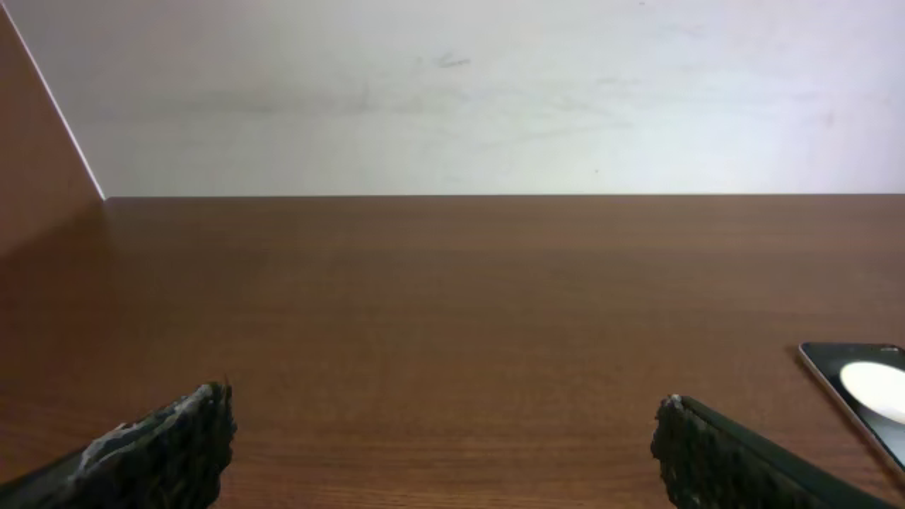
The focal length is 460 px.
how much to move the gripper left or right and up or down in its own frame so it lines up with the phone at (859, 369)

Go 289 millimetres right and 143 millimetres down.

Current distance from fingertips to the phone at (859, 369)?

Looks like 372 millimetres.

